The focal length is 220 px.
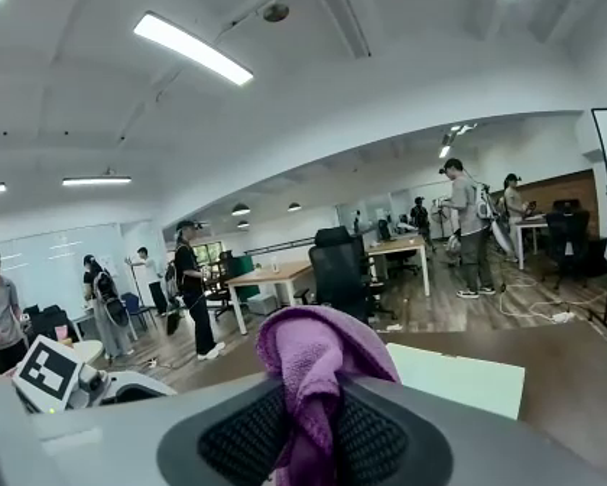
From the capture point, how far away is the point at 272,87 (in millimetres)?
3128

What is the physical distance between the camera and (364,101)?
2.623 metres

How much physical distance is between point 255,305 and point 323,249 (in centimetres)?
186.6

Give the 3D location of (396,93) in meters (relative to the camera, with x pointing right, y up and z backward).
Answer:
(1.169, 1.954, -2.424)

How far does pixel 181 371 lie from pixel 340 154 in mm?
3411

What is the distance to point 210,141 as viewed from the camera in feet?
12.550

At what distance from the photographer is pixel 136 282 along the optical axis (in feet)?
14.351

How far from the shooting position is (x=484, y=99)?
1930 millimetres

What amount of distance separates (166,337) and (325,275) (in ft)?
10.192

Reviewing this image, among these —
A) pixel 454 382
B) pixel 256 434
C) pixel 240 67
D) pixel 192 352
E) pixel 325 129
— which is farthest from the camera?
pixel 325 129

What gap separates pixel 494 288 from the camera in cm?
224.0

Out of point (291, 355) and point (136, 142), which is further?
point (136, 142)

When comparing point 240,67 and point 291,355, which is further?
point 240,67

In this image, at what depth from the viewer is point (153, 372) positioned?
6.892 feet

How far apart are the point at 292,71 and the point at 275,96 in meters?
0.460

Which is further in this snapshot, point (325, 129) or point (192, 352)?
point (325, 129)

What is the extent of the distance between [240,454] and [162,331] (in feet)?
15.354

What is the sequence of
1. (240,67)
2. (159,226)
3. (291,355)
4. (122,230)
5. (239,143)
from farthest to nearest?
(159,226), (122,230), (239,143), (240,67), (291,355)

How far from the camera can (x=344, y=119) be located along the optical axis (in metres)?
2.777

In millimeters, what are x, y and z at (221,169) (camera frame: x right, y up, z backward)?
(-1493, 1353, -3844)

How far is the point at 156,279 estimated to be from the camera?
4.830 meters

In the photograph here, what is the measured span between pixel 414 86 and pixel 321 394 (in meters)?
3.348

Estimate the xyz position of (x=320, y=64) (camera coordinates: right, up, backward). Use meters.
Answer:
(0.219, 2.638, -2.773)
